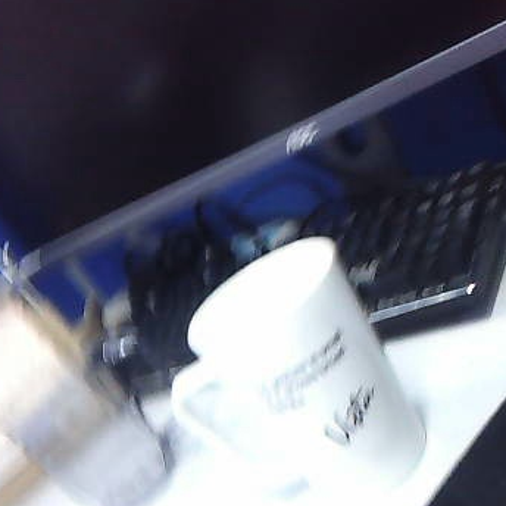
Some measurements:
Please work out how wide the cup at pixel (284, 343) is.
Answer:
10.9 cm
Depth to the cup at pixel (284, 343), please.
Answer:
30.1 cm
